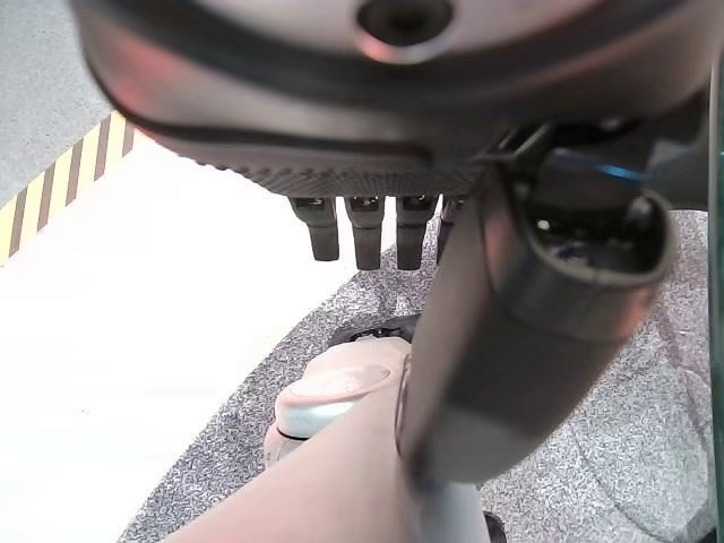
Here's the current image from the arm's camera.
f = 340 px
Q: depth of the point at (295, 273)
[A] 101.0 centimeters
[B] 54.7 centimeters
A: [B] 54.7 centimeters
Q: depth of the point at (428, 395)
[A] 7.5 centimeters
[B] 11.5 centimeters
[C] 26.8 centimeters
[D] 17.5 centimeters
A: [A] 7.5 centimeters
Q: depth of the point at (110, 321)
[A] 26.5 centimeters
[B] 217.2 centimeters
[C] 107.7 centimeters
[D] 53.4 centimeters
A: [D] 53.4 centimeters
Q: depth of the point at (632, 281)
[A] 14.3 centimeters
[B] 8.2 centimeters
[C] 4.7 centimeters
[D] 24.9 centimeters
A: [C] 4.7 centimeters
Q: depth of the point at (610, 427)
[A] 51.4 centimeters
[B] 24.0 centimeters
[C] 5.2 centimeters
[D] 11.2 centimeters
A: [A] 51.4 centimeters
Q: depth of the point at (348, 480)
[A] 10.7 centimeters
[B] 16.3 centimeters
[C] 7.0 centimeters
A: [A] 10.7 centimeters
